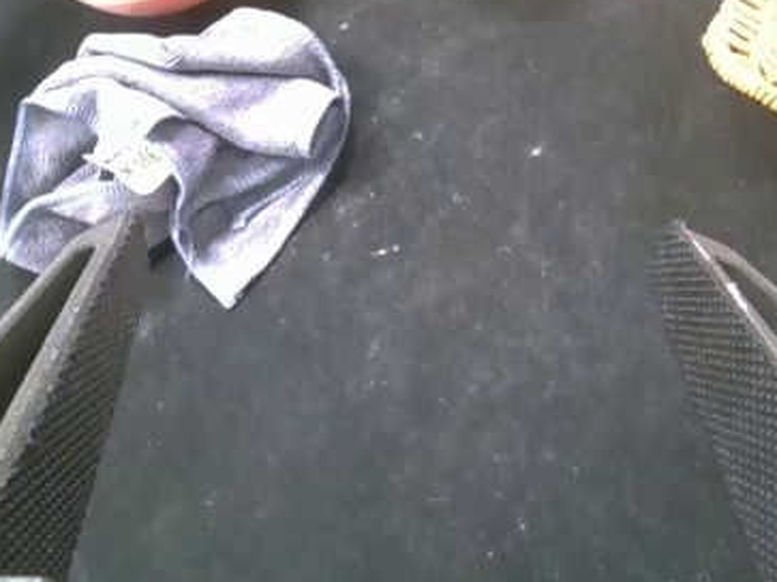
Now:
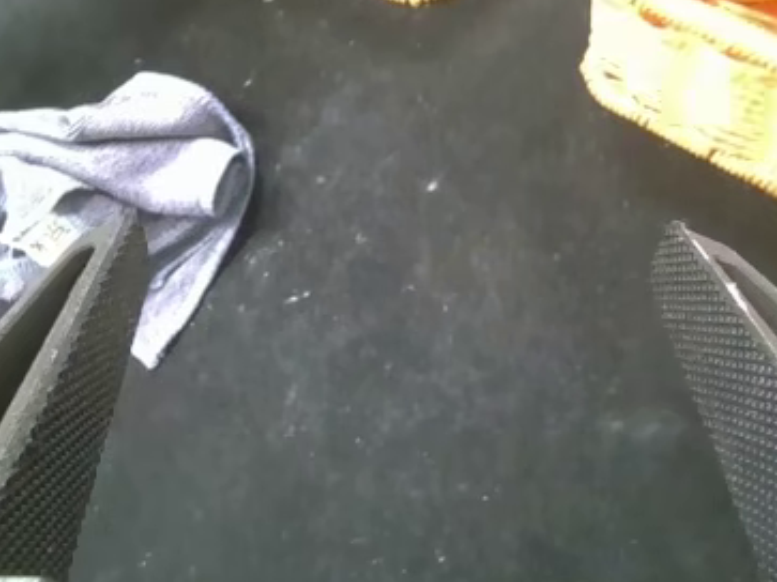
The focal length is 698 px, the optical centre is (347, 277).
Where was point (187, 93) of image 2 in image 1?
[288, 31]
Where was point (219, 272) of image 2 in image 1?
[305, 218]
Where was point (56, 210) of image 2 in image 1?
[149, 136]
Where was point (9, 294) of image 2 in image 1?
[93, 217]
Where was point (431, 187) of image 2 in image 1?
[535, 151]
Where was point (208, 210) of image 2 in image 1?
[304, 152]
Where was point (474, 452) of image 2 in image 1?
[565, 421]
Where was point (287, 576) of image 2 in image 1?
[360, 528]
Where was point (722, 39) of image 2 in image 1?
out of view
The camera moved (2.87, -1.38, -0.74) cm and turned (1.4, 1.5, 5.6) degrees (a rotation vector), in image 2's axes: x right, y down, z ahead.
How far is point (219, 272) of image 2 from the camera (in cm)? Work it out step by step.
In image 1: (305, 218)
Lens distortion: small
With the camera's turn undone = (305, 218) rotated by (-1.4, -1.5, -5.6) degrees = (282, 240)
Parallax in x = 282 − 219 = 63 px
Pixels from centre = 282 − 347 = -65 px
Depth = (focal length × move right − pixels from centre × move ahead) / parallax = (698 × 2.87 − (-65) × (-0.74)) / 63 = (2003.26 − 48.1) / 63 = 1955.16 / 63 = 31.0 cm
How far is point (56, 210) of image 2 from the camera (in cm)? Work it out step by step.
In image 1: (149, 136)
Lens distortion: small
With the camera's turn undone = (149, 136) rotated by (-1.4, -1.5, -5.6) degrees = (118, 174)
Parallax in x = 118 − 56 = 62 px
Pixels from centre = 118 − 347 = -229 px
Depth = (focal length × move right − pixels from centre × move ahead) / parallax = (698 × 2.87 − (-229) × (-0.74)) / 62 = (2003.26 − 169.46) / 62 = 1833.8 / 62 = 29.6 cm
